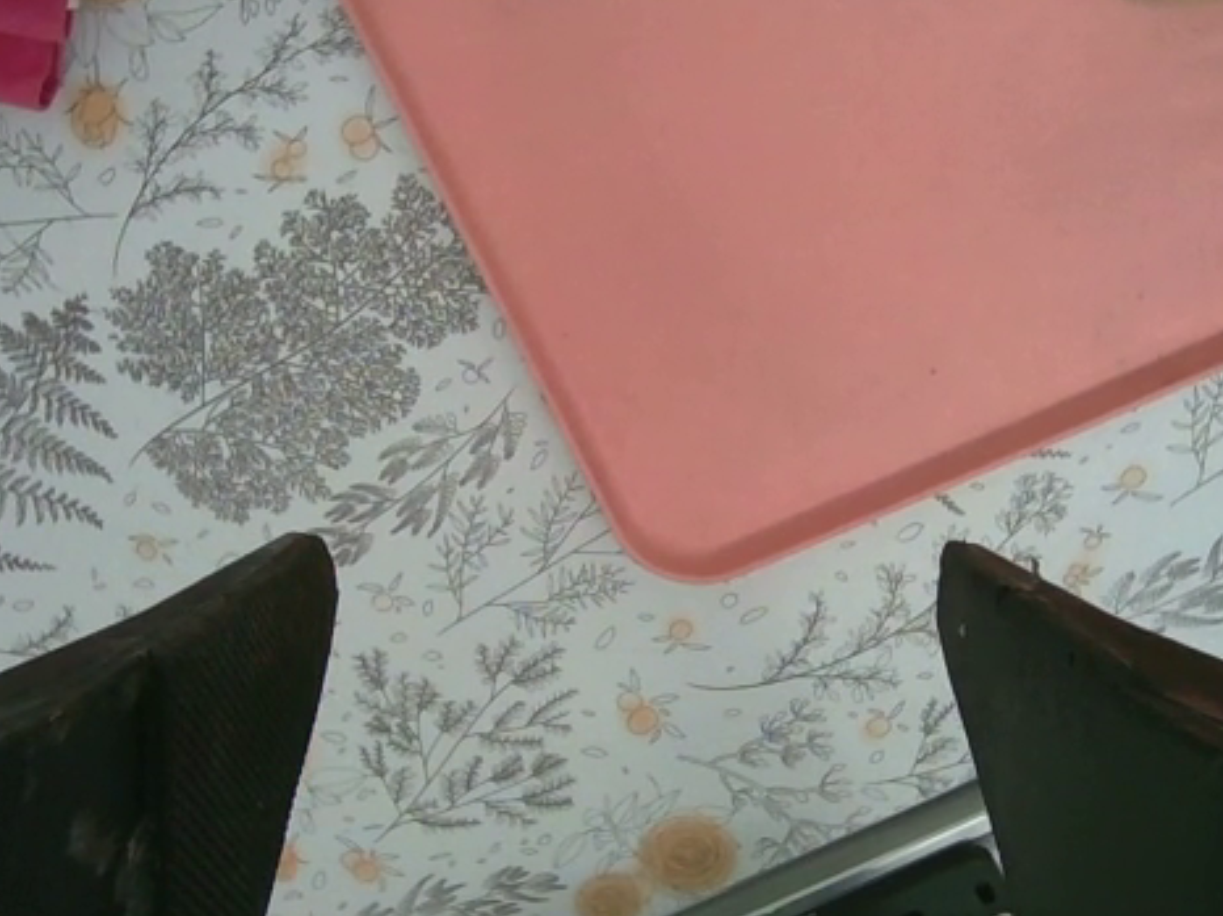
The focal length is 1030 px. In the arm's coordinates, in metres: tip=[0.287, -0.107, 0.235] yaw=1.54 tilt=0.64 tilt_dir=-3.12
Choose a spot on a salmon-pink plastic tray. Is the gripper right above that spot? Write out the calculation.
Salmon-pink plastic tray: at (838, 198)
Going straight down, the gripper lands at: (661, 339)
Error right in the image ≈ 0.060 m
Error up in the image ≈ 0.049 m
Image right, in the arm's axes = (cos(yaw), sin(yaw)) = (cos(1.54), sin(1.54)) = (0.031, 1.000)
Image up, in the arm's axes = (-sin(yaw), cos(yaw)) = (-1.000, 0.031)
Move = error right × image right + error up × image up = 0.060 × (0.031, 1.000) + 0.049 × (-1.000, 0.031) = (-0.047, 0.062) m
Target = tip + move = (0.287, -0.107) + (-0.047, 0.062) = (0.240, -0.045) m
Length of the move = √((-0.047)² + 0.062²) = 0.078 m
Lined up (within 0.02 m)? 0.078 ≥ 0.02, so no
